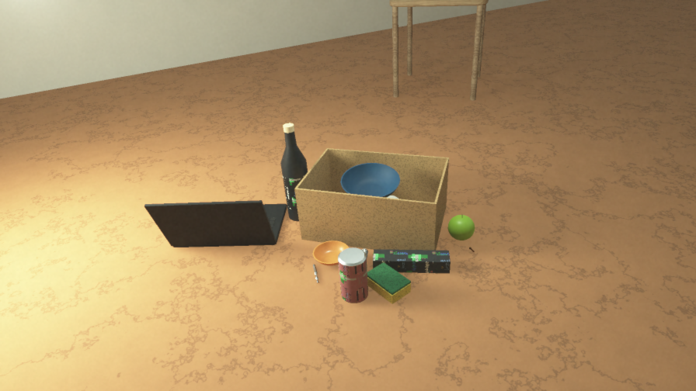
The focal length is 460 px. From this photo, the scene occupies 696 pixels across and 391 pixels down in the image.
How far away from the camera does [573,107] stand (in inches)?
80.83

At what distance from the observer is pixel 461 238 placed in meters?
1.24

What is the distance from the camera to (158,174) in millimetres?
1741

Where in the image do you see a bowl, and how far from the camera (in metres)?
(370, 180), 1.329 metres

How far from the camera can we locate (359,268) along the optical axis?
1.03 meters

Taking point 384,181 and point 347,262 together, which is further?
point 384,181

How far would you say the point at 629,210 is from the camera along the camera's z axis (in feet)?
4.40

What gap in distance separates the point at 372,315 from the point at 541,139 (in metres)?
1.14

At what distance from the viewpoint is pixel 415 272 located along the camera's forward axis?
3.820ft

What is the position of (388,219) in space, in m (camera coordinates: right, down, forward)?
(0.106, 0.064, 1.191)

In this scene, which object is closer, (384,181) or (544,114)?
(384,181)

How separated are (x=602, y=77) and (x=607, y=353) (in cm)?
190.3

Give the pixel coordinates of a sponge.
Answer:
[388,282]

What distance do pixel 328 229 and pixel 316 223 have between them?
1.53 inches

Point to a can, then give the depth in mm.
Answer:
[353,275], 1035 mm

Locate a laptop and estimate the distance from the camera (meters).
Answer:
(218,223), 1.225 meters

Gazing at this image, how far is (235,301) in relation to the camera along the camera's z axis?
111.8 cm

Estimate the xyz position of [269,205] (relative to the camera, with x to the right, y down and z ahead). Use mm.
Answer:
(-252, 31, 1472)

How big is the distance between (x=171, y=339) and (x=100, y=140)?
1.39 metres

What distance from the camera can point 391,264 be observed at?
116.0cm

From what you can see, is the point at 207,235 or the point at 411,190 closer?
the point at 207,235
